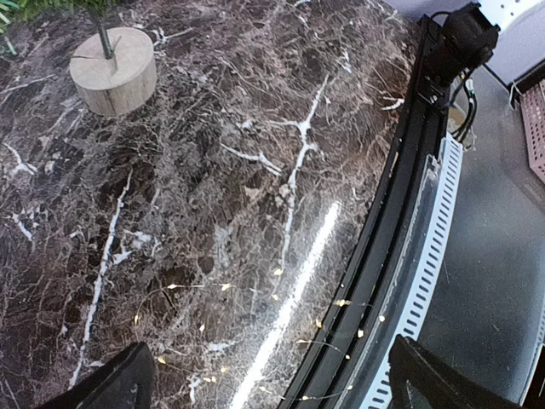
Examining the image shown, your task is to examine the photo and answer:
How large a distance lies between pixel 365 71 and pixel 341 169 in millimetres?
178

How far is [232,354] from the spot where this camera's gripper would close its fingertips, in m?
0.180

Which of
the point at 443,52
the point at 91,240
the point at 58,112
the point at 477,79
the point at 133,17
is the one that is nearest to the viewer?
the point at 91,240

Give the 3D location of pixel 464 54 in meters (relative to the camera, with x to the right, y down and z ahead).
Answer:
(0.294, -0.224, 0.321)

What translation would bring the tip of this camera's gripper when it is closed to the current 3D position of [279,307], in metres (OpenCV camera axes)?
(0.011, 0.043, 0.177)

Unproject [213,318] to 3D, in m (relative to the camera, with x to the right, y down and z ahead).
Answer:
(-0.048, 0.104, 0.254)

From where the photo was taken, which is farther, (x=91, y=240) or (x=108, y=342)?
(x=91, y=240)

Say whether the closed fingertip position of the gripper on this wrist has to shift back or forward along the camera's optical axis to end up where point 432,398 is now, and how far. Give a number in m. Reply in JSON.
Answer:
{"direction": "back", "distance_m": 0.032}

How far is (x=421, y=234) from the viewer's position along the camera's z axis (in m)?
0.326

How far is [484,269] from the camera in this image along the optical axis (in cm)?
34.1

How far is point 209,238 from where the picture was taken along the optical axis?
27.3 cm

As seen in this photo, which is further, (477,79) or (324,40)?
(477,79)

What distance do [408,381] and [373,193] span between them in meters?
0.273

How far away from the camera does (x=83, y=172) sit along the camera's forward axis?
26.0cm

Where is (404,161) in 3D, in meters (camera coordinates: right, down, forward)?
(0.182, -0.058, 0.352)

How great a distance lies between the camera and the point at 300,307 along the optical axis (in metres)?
0.274

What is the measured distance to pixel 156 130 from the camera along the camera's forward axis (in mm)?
289

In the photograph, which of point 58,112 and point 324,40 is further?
point 324,40

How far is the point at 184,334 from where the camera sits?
244 mm

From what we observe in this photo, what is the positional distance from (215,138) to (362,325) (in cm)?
25.4

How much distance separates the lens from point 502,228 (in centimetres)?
37.3

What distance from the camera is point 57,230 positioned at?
23.9cm

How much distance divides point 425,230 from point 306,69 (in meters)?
0.259

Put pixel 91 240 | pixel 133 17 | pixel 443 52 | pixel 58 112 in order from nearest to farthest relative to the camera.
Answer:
pixel 91 240
pixel 58 112
pixel 133 17
pixel 443 52

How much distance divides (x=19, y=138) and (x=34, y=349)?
233 millimetres

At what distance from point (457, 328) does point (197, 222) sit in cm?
35.3

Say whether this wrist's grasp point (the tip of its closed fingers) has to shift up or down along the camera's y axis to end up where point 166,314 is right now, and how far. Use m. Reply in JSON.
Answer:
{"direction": "down", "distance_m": 0.046}
